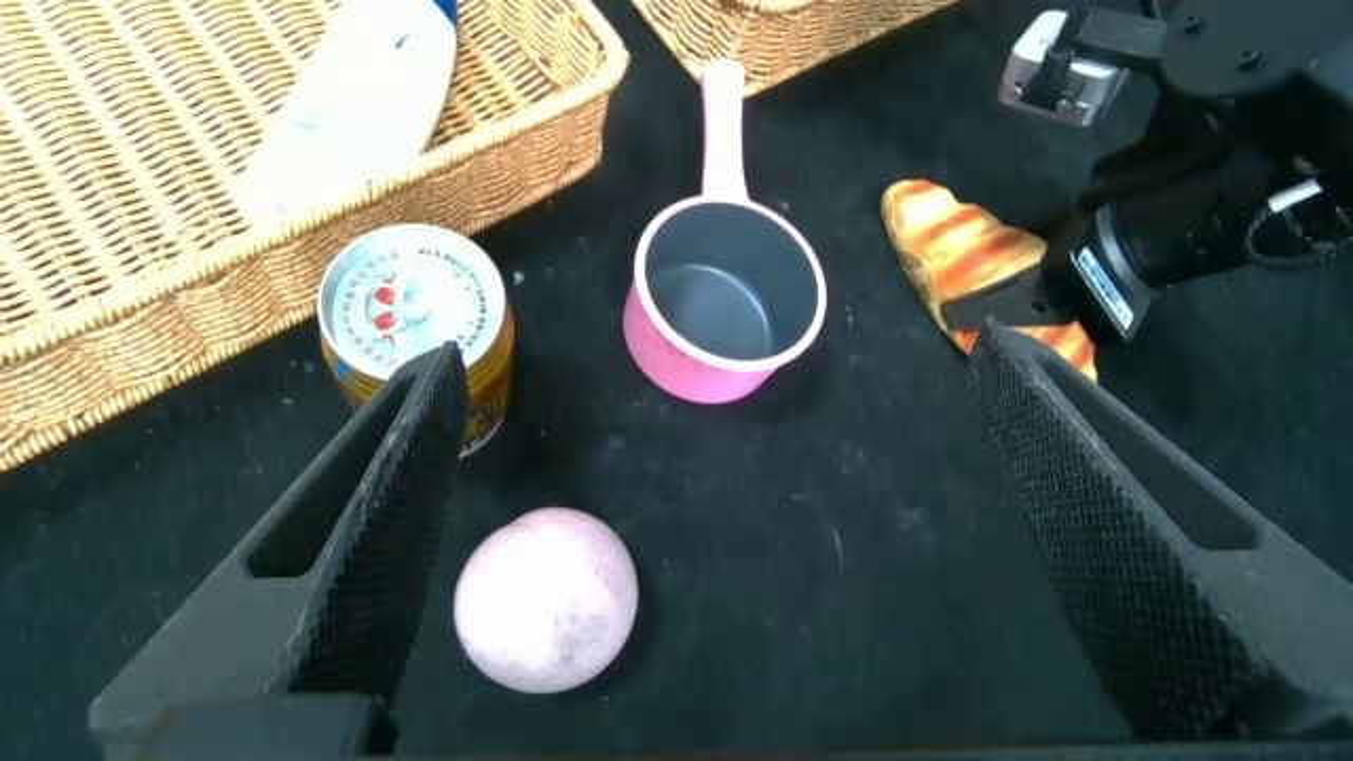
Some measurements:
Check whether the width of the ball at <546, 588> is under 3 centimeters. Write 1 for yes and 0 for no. 0
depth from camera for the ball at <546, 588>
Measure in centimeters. 24.2 centimeters.
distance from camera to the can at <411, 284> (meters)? 0.233 meters.
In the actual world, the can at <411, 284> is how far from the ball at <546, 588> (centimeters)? 11.6 centimeters.
